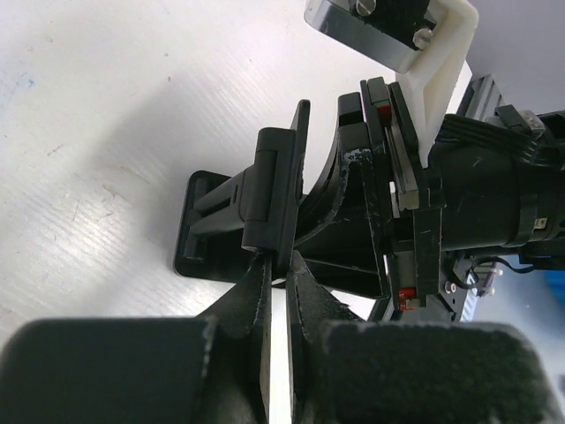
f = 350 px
The distance from the camera to the spot at pixel (515,154) is 14 cm.
The spot at pixel (142,107) is at a depth of 22 cm.
The spot at pixel (509,140) lies at roughly 14 cm from the camera.
The range from the camera to the spot at pixel (183,33) is 24 cm.
The distance from the camera to the spot at pixel (28,232) is 17 cm.
